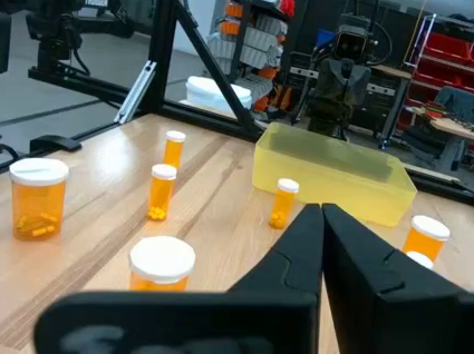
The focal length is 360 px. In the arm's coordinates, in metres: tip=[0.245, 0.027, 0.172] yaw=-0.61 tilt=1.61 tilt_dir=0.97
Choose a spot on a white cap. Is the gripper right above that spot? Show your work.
White cap: pixel (162, 257)
Going straight down, the gripper lands: below the image
Error right in the image ≈ -0.070 m
Error up in the image ≈ 0.122 m
Image right, in the arm's axes = (cos(yaw), sin(yaw)) = (cos(-0.61), sin(-0.61)) = (0.820, -0.573)
Image up, in the arm's axes = (-sin(yaw), cos(yaw)) = (0.573, 0.820)
Move = error right × image right + error up × image up = -0.070 × (0.820, -0.573) + 0.122 × (0.573, 0.820) = (0.013, 0.140) m
Target = tip + move = (0.245, 0.027) + (0.013, 0.140) = (0.258, 0.167) m
Distance to move = √(0.013² + 0.140²) = 0.141 m
Lined up (within 0.02 m)? 0.141 ≥ 0.02, so no
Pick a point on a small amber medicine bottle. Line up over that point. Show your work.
Small amber medicine bottle: pixel (288, 186)
Going straight down, the gripper lands: below the image
Error right in the image ≈ 0.025 m
Error up in the image ≈ 0.314 m
Image right, in the arm's axes = (cos(yaw), sin(yaw)) = (cos(-0.61), sin(-0.61)) = (0.820, -0.573)
Image up, in the arm's axes = (-sin(yaw), cos(yaw)) = (0.573, 0.820)
Move = error right × image right + error up × image up = 0.025 × (0.820, -0.573) + 0.314 × (0.573, 0.820) = (0.200, 0.243) m
Target = tip + move = (0.245, 0.027) + (0.200, 0.243) = (0.445, 0.270) m
Distance to move = √(0.200² + 0.243²) = 0.315 m
Lined up to begin with (within 0.02 m)? 0.315 ≥ 0.02, so no
